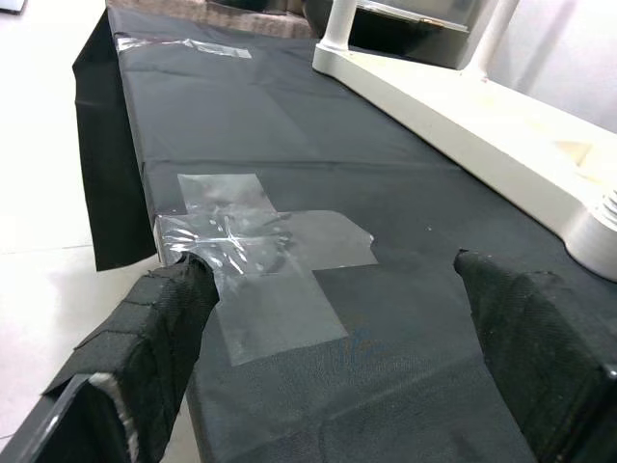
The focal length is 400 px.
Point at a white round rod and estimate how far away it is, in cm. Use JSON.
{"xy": [335, 39], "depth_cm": 58.6}
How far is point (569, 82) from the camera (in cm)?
80.5
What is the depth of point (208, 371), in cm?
15.1
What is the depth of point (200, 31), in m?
0.648
